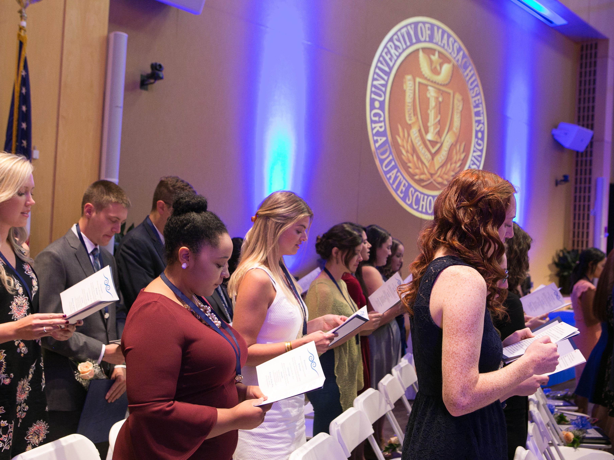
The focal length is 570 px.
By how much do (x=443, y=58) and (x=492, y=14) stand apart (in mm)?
1688

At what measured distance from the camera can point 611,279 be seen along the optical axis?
4.40 m

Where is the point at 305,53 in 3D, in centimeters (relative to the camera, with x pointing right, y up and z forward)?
(-2, 183, 593)

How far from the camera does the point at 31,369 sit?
2062 millimetres

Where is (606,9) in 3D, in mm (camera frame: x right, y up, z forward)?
(5508, 4051, 10600)

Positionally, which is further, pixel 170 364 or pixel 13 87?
pixel 13 87

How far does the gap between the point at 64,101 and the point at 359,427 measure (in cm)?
263

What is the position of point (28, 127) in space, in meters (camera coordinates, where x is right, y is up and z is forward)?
(-1.54, 0.57, 3.16)

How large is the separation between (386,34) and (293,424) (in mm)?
5727

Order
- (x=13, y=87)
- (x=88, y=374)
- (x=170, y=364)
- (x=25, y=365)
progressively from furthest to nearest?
(x=13, y=87)
(x=88, y=374)
(x=25, y=365)
(x=170, y=364)

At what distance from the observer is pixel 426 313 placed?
1.46 meters

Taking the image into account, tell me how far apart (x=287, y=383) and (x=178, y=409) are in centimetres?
32

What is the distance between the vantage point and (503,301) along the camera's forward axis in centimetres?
180

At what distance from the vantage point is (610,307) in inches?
168

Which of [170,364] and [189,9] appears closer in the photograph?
[170,364]

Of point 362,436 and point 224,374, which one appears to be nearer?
point 224,374

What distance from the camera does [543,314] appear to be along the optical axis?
11.5ft

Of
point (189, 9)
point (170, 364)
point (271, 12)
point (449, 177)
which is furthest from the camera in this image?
point (449, 177)

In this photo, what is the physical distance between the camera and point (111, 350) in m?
2.05

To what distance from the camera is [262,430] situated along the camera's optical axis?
215 centimetres

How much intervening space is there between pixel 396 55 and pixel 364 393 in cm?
539

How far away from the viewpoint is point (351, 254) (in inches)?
142

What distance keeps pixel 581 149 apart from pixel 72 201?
9.88 meters
